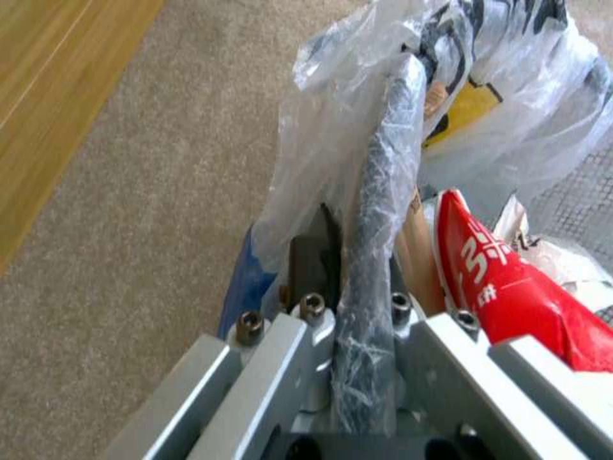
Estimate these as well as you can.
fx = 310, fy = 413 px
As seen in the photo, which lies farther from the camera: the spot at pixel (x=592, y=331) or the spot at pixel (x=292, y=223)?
The spot at pixel (x=292, y=223) sits farther back.

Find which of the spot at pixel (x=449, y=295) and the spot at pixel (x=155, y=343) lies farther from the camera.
The spot at pixel (x=155, y=343) is farther.

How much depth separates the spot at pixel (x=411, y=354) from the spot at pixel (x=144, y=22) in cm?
By about 35.6 cm.

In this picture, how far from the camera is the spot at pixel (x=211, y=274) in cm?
That's 36.5 cm.

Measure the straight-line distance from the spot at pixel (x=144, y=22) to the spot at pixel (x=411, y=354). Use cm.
It comes to 51.0 cm.

